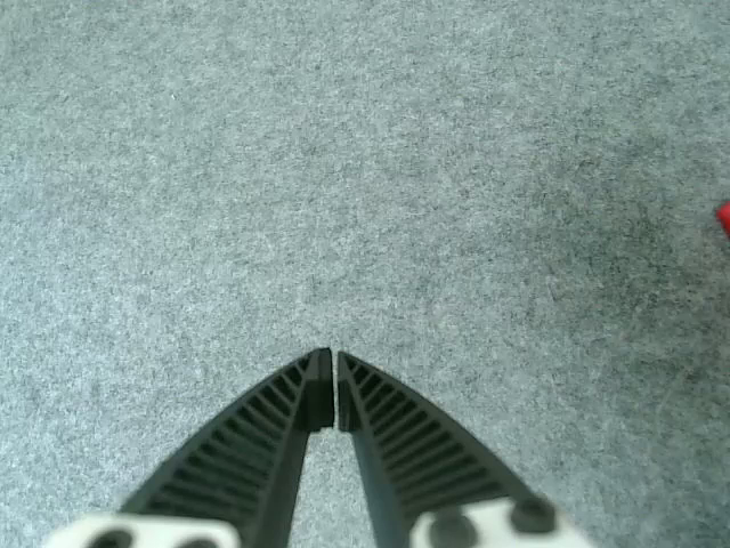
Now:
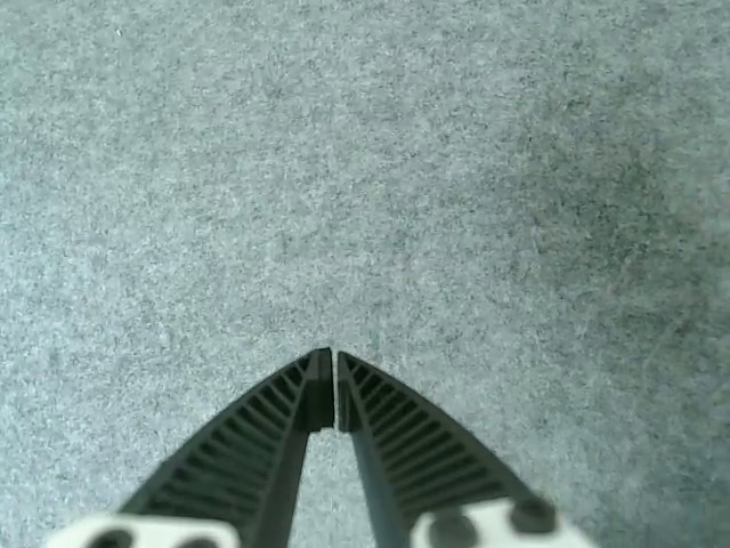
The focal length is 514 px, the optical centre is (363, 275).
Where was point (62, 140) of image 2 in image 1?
[116, 190]
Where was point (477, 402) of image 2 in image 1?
[495, 442]
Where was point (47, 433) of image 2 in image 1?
[84, 461]
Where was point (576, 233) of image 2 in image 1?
[589, 282]
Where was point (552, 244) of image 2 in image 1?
[566, 293]
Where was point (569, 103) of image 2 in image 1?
[581, 163]
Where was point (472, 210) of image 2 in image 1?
[490, 259]
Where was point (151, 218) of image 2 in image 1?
[192, 261]
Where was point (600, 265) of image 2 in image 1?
[612, 313]
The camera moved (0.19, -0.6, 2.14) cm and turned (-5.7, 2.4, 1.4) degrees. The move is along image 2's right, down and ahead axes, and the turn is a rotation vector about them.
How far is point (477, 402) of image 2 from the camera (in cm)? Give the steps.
Match in image 1: (495, 442)
Lens distortion: small
Corrected for the turn = (495, 442) rotated by (5.7, -2.4, -1.4) degrees = (472, 383)
Parallax in y = 383 - 402 = -19 px
Pixels from centre = 383 - 275 = 108 px
Depth = (focal length · move down - pixels from centre · move ahead) / parallax = (514 · (-0.6) - 108 · 2.14) / (-19) = (-308.4 - 231.12) / (-19) = -539.52 / (-19) = 28.4 cm
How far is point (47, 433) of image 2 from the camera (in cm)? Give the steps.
Match in image 1: (84, 461)
Lens distortion: small
Corrected for the turn = (84, 461) rotated by (5.7, -2.4, -1.4) degrees = (69, 415)
Parallax in x = 69 - 47 = 22 px
Pixels from centre = 69 - 363 = -294 px
Depth = (focal length · move right - pixels from centre · move ahead) / parallax = (514 · 0.19 - (-294) · 2.14) / 22 = (97.66 - (-629.16)) / 22 = 726.82 / 22 = 33.0 cm
